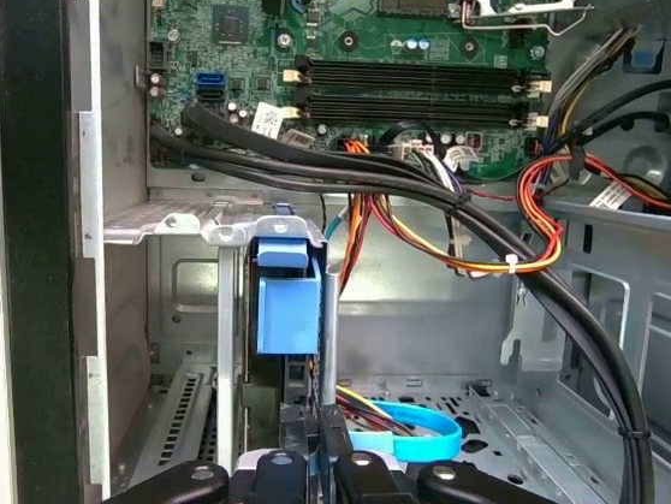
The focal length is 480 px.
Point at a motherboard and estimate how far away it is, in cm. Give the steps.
Location: (325, 25)
Endpoints: (150, 52), (545, 52)
Span in the image = 545 - 150 = 395 px
Physical span ≈ 24.0 cm
Depth = focal length * physical span / span in the image = 480 * 24.0 / 395 = 29.2 cm
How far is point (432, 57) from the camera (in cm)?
29.1
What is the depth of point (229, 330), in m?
0.17
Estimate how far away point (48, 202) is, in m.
0.14
